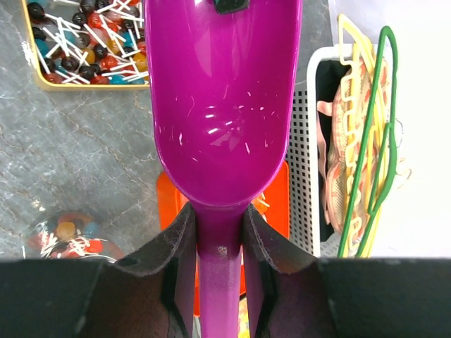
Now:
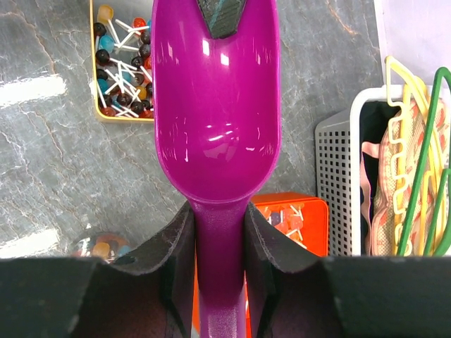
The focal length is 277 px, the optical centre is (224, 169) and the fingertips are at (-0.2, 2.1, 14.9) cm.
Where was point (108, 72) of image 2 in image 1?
[46, 32]
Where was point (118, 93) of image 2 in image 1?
[62, 56]
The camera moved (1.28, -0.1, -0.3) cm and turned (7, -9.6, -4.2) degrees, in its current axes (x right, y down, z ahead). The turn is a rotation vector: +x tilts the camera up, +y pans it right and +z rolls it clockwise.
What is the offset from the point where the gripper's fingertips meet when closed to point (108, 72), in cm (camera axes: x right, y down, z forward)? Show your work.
Same point in image 1: (46, 32)
Lens distortion: small
With the camera's turn undone = (46, 32) rotated by (-7, 9.6, 4.2) degrees = (120, 72)
Parallax in x = 120 - 108 = 12 px
Pixels from centre = 120 - 224 = -104 px
Depth = (focal length * move right - pixels from centre * move ahead) / parallax = (277 * 1.28 - (-104) * (-0.3)) / 12 = (354.56 - 31.2) / 12 = 323.36 / 12 = 26.9 cm
Right of the camera ~ -11.5 cm
Down from the camera ~ -9.6 cm
From the fingertips = (right, down, depth) - fingertips = (-11.5, -9.6, 26.9) - (-0.2, 2.1, 14.9) = (-11.3, -11.7, 12.0) cm
Is that point where the fingertips would close? no
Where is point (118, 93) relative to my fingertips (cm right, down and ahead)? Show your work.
Same point in image 1: (62, 56)
Lens distortion: small, but the parallax is too slight for a reliable depth
Estimated depth ~ 28.7 cm
Right of the camera ~ -11.1 cm
Down from the camera ~ -8.0 cm
From the fingertips = (right, down, depth) - fingertips = (-11.1, -8.0, 28.7) - (-0.2, 2.1, 14.9) = (-10.9, -10.1, 13.8) cm
Is that point where the fingertips would close? no
